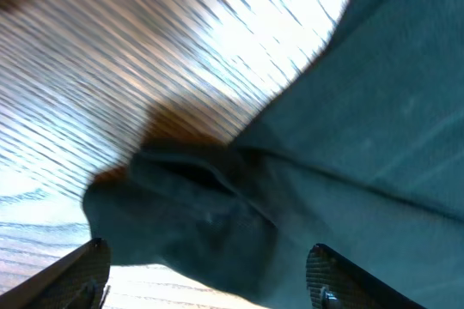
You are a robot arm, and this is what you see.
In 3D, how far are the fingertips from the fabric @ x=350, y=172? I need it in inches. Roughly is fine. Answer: 3 in
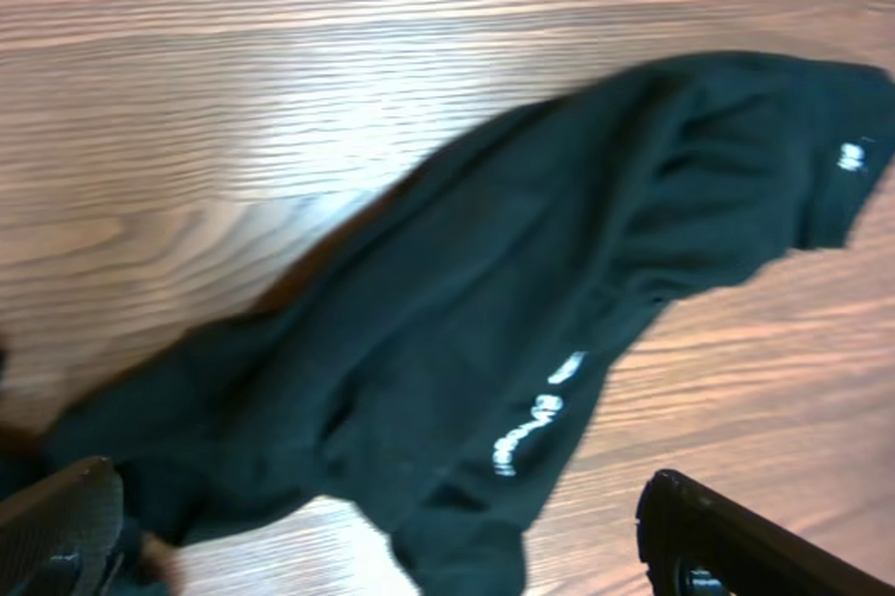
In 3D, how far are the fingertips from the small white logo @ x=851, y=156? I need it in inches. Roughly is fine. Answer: 17 in
